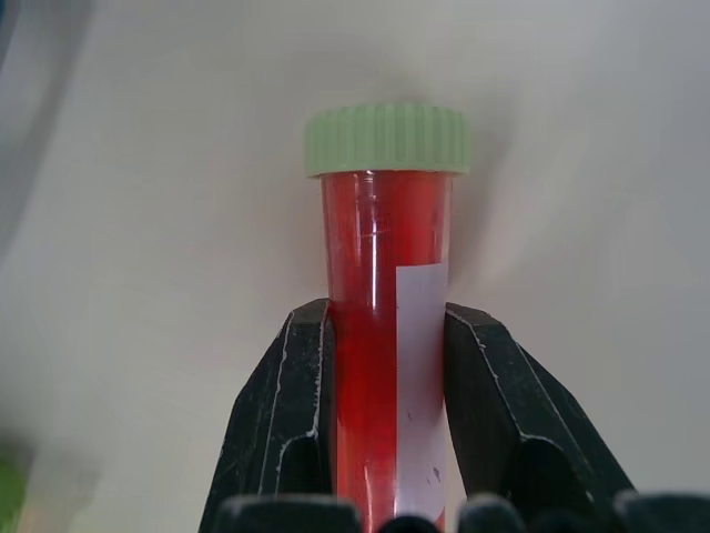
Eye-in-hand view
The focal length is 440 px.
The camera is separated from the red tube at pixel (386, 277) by 8.2 cm.
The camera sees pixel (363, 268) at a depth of 8.3 cm.
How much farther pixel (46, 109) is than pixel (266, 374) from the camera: 4.3 cm.
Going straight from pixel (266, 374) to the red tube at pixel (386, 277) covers 2.8 cm.
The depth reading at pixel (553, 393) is 6.4 cm.
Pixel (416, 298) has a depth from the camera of 8.3 cm.
